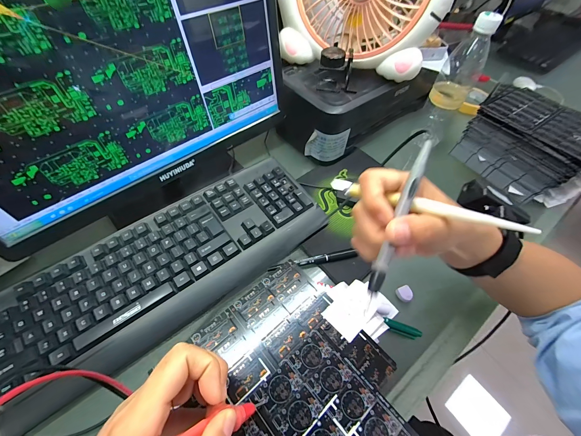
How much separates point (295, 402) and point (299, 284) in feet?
0.337

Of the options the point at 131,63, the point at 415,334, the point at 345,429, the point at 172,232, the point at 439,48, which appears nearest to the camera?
the point at 345,429

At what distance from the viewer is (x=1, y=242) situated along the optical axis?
29.3 centimetres

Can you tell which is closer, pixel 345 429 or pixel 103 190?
pixel 345 429

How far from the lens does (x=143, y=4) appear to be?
26.7 cm

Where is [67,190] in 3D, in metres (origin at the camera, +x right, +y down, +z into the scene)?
(-0.268, -0.034, 0.310)

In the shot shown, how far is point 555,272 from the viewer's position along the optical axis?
285mm

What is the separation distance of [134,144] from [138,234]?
122mm

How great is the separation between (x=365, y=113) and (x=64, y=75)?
1.403 ft

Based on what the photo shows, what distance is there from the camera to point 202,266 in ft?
1.139

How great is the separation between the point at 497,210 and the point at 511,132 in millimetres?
277

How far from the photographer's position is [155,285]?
331 mm

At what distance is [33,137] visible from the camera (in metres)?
0.265

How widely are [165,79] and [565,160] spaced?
0.591 metres

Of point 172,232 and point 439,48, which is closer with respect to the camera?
point 172,232

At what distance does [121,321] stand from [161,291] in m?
0.052

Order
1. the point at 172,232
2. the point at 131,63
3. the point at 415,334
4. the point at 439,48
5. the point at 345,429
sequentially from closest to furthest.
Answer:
the point at 345,429 < the point at 131,63 < the point at 415,334 < the point at 172,232 < the point at 439,48

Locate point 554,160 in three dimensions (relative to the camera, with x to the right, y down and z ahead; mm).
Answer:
(422, -92, 413)

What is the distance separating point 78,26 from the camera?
245mm

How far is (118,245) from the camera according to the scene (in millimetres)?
349

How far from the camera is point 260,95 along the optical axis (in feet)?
1.384

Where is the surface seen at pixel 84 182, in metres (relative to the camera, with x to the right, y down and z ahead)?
(-0.253, -0.043, 0.317)
